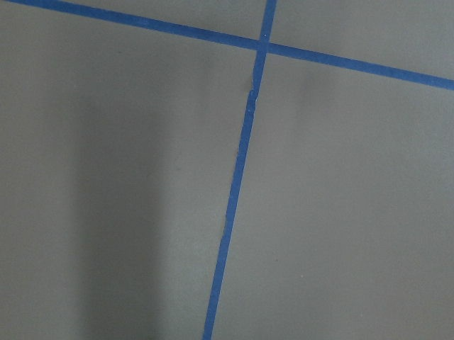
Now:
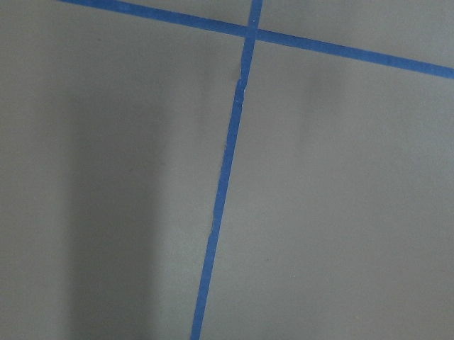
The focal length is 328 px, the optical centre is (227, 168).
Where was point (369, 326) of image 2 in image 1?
[372, 324]
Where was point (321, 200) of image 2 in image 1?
[328, 203]
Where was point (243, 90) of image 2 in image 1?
[255, 100]
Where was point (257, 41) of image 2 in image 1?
[268, 54]
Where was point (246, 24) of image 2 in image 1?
[258, 38]
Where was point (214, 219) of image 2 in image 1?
[226, 222]
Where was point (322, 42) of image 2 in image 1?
[329, 55]
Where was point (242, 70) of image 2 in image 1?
[254, 81]
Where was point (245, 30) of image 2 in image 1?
[257, 43]
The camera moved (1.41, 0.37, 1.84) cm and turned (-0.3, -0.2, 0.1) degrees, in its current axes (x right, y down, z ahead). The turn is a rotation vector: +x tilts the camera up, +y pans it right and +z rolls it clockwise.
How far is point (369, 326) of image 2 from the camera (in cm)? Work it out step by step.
In image 1: (372, 324)
Lens distortion: small
With the camera's turn undone = (372, 324) rotated by (0.3, 0.2, -0.1) degrees = (373, 322)
Disparity in x = 373 - 369 = 4 px, too small to triangulate
Estimated depth: about 36.4 cm
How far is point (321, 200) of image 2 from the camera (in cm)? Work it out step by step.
In image 1: (328, 203)
Lens distortion: small
With the camera's turn undone = (328, 203) rotated by (0.3, 0.2, -0.1) degrees = (329, 201)
Disparity in x = 329 - 321 = 8 px, too small to triangulate
Estimated depth: about 34.1 cm
